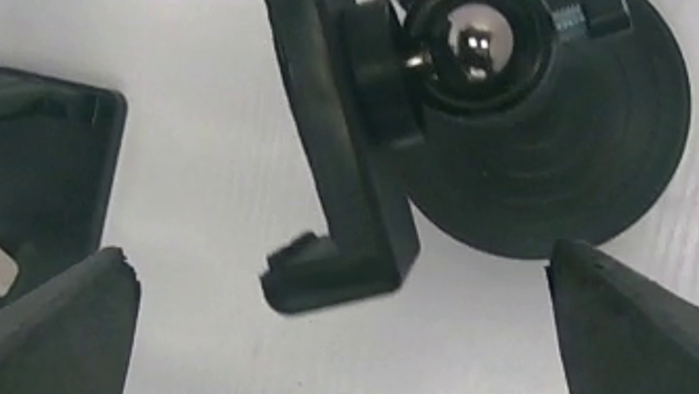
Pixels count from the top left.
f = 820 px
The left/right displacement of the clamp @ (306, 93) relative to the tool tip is 0.6 cm to the left.
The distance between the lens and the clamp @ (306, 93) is 14.9 cm.
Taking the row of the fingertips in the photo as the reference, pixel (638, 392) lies below it.
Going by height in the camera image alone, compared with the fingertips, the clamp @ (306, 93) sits higher.
